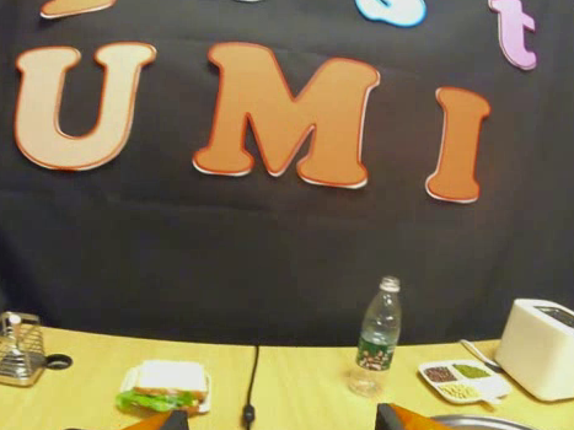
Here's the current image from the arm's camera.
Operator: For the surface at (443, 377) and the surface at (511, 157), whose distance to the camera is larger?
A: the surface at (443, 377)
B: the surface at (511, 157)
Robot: B
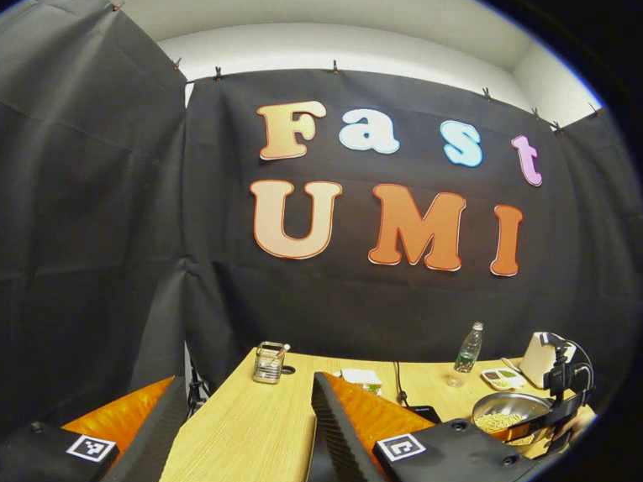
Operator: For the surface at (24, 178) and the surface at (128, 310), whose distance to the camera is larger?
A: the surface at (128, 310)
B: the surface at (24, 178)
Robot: A
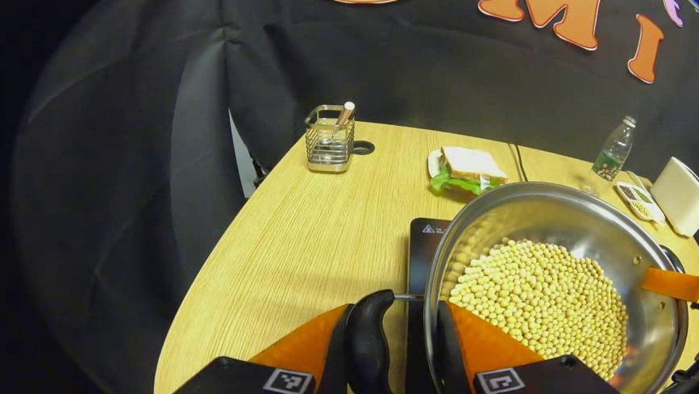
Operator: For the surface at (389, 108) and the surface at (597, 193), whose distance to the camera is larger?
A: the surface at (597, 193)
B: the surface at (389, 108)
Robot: B
